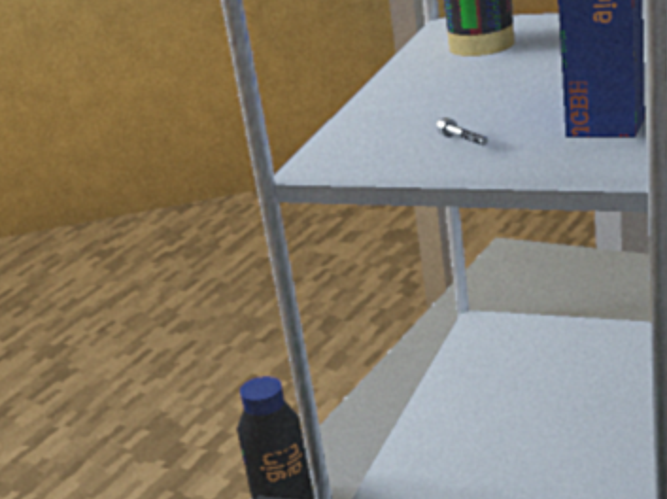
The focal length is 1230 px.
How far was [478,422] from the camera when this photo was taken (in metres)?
0.934

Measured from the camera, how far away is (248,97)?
0.696 meters

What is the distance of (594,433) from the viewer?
2.953 ft

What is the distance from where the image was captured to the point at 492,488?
2.817 feet

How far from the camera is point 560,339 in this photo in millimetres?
1027

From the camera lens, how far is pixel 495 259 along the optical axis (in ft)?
3.932
